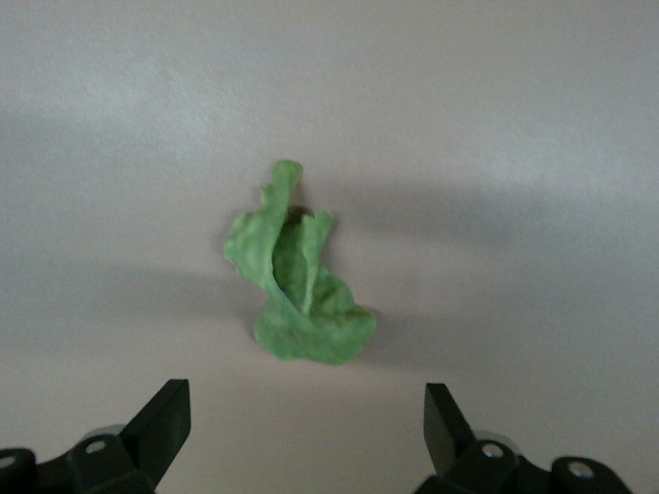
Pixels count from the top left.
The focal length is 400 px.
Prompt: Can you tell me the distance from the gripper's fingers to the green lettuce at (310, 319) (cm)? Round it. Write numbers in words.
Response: six centimetres

